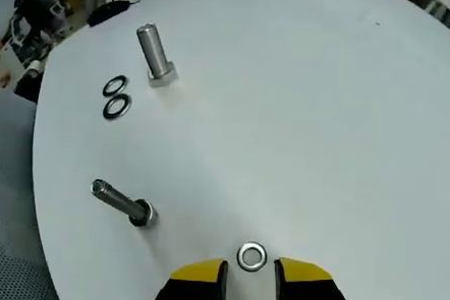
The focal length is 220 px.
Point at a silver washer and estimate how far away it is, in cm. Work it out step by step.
Location: (251, 256)
Endpoints: (236, 257), (267, 257)
Span in the image = 267 - 236 = 31 px
Real span ≈ 1.9 cm
Depth = focal length × real span / span in the image = 220 × 1.9 / 31 = 13.5 cm
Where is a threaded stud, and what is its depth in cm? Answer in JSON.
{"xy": [154, 54], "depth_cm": 17.2}
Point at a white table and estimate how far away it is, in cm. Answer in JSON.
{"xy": [328, 106], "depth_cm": 18.3}
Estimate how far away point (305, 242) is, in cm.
13.0
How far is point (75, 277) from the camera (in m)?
0.116
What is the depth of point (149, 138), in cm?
17.2
